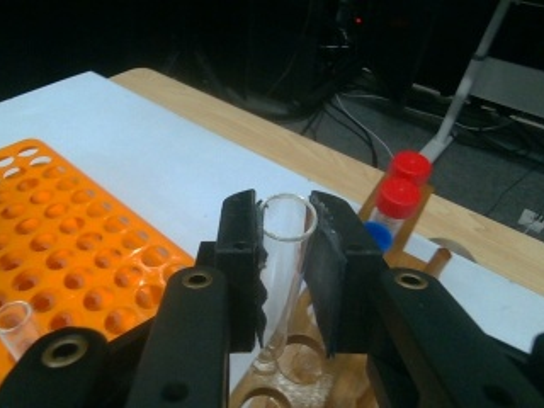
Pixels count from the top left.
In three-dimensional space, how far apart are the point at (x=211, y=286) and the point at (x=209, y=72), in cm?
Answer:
159 cm
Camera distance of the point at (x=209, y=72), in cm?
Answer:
153 cm
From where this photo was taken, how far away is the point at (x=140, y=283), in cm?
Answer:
23 cm
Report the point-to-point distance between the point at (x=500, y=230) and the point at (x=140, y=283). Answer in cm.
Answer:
36 cm
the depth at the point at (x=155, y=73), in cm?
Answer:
60 cm
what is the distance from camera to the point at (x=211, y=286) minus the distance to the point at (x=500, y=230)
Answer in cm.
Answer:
-33 cm
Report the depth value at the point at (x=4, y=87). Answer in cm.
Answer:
94 cm
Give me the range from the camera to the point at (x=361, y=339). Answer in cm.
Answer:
8 cm
